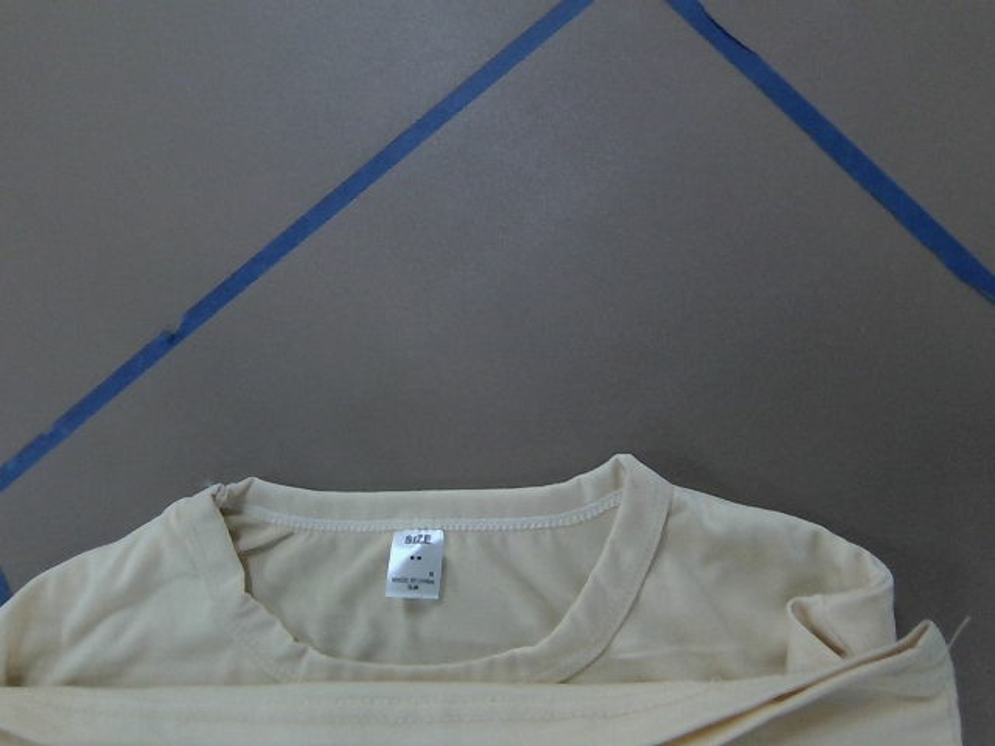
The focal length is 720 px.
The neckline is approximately 2.8 inches in width.
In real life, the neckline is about 6.8 inches long.
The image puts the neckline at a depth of 10.4 inches.
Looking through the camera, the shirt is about 10.1 inches away.
